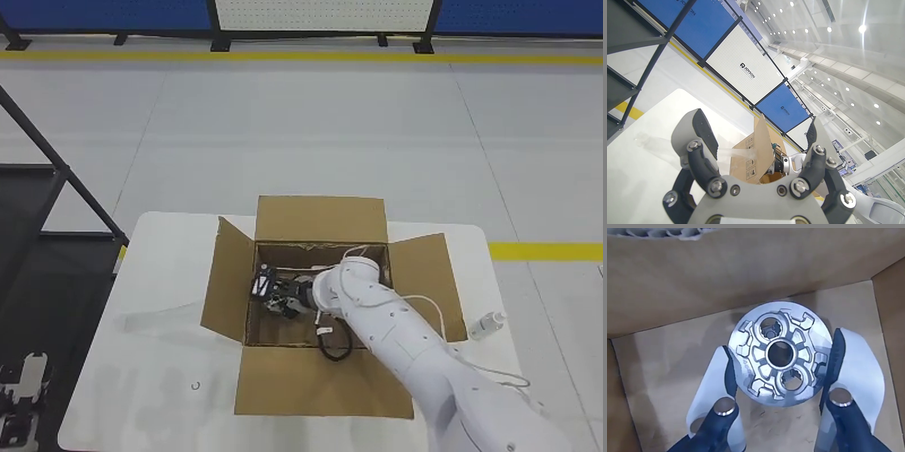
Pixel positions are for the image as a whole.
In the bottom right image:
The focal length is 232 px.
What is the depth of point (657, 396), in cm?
18.4
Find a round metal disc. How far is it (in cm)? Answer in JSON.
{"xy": [777, 359], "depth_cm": 12.0}
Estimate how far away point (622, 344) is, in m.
0.181
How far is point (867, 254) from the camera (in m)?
0.121
